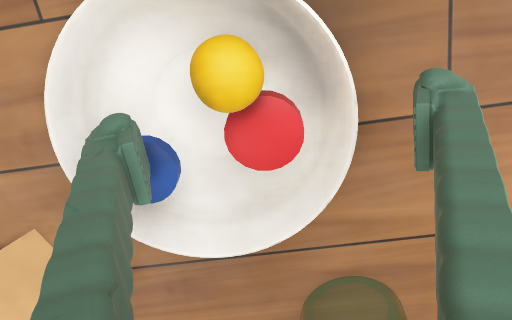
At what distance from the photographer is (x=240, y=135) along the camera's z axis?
23.4 centimetres

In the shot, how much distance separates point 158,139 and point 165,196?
0.034 metres

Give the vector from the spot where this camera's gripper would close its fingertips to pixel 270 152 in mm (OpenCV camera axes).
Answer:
(-2, 14, 4)

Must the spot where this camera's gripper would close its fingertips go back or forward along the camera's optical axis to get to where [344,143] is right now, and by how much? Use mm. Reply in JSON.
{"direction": "forward", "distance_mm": 21}

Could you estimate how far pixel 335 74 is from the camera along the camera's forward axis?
0.798 ft

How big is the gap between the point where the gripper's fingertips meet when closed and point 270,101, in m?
0.014

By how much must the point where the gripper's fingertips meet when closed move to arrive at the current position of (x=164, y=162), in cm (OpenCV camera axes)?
(-6.2, 1.9, 1.2)

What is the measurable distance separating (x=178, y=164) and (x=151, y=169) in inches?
0.63

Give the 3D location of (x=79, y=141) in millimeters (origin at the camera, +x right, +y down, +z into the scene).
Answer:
(-111, -12, 272)

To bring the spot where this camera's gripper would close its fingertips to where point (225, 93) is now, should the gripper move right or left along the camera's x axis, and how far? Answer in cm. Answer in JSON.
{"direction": "left", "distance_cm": 2.4}

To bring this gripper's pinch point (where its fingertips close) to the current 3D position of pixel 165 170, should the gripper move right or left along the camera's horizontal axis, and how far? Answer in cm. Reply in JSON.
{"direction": "left", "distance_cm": 6.2}

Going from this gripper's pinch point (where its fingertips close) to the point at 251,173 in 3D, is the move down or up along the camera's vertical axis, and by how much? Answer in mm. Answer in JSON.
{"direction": "down", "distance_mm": 27}

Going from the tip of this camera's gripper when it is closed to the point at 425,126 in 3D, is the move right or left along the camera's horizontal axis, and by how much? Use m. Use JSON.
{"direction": "right", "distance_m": 0.063}

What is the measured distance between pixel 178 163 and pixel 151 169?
0.016m

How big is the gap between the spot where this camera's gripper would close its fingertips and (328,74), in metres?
0.049

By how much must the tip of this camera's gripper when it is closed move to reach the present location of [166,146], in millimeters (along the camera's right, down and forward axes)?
(-62, 10, 16)

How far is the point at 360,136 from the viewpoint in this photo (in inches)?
12.05

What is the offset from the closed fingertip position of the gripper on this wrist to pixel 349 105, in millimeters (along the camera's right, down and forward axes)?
(42, -13, 9)

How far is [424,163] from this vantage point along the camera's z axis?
0.635ft

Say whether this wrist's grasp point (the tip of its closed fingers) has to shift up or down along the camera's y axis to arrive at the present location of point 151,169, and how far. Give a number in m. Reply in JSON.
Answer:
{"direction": "down", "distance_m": 0.023}
